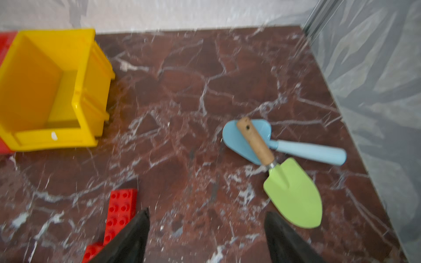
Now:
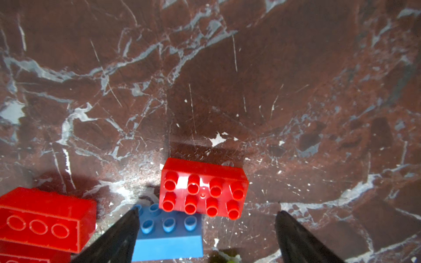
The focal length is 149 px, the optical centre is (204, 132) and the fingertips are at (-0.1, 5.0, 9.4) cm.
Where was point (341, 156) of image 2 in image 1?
[197, 234]
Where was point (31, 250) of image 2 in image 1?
out of view
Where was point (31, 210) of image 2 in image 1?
out of view
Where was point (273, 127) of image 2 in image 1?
[156, 218]
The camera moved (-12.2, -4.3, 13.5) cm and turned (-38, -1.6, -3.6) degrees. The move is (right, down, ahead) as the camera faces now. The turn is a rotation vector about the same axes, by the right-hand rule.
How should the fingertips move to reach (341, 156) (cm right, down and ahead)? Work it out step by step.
Same point in image 1: (197, 234)
Lens distortion: small
Corrected for the turn = (197, 234) rotated by (38, 1.6, 3.6) degrees = (200, 122)
Disparity in x = 200 - 341 = -141 px
Pixels from centre = 200 - 204 = -4 px
Depth = (focal length * move right - pixels from centre * move ahead) / disparity = (149 * (-12.2) - (-4) * 13.5) / (-141) = (-1817.8 - (-54)) / (-141) = -1763.8 / (-141) = 12.5 cm
Right of the camera = (x - centre x) * depth / focal length = (341 - 204) * 12.5 / 149 = 11.5 cm
Down from the camera = (y - centre y) * depth / focal length = (156 - 132) * 12.5 / 149 = 2.0 cm
From the fingertips = (right, down, depth) - fingertips = (11.5, 2.0, 12.5) - (-0.1, 5.0, 9.4) = (11.6, -3.0, 3.1) cm
Is that point where the fingertips would close? no
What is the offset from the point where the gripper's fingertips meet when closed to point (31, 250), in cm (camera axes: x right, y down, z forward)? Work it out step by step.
Same point in image 1: out of view, so can't triangulate
Depth by eye ≈ 12.7 cm
Right of the camera ≈ -14.9 cm
Down from the camera ≈ 9.5 cm
From the fingertips = (right, down, depth) - fingertips = (-14.9, 9.5, 12.7) - (-0.1, 5.0, 9.4) = (-14.8, 4.5, 3.3) cm
Is that point where the fingertips would close? no
